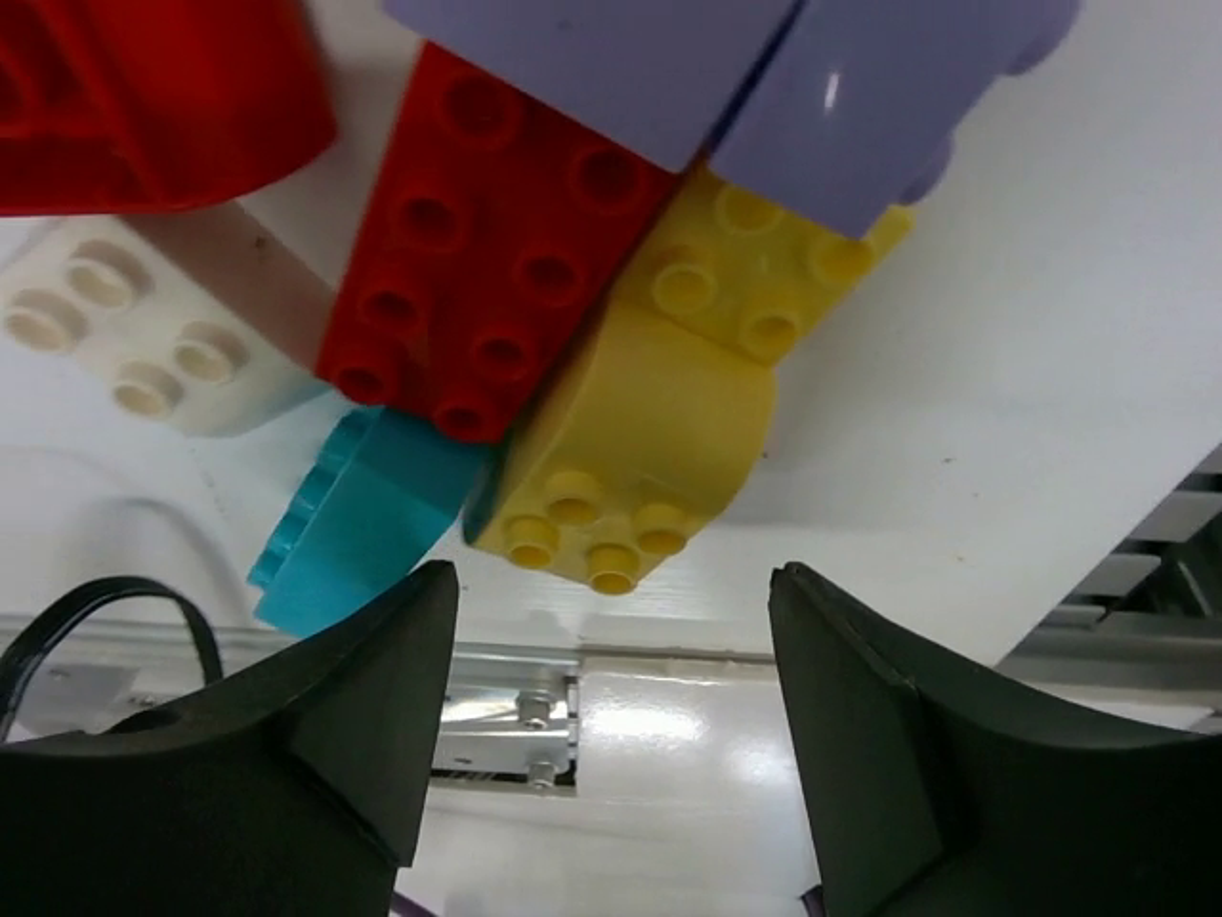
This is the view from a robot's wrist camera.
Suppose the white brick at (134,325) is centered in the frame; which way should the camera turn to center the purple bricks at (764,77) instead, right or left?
right
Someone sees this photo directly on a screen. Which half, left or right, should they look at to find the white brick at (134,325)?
left
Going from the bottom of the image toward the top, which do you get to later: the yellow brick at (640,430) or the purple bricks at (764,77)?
the purple bricks
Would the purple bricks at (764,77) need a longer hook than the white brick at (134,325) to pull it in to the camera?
no
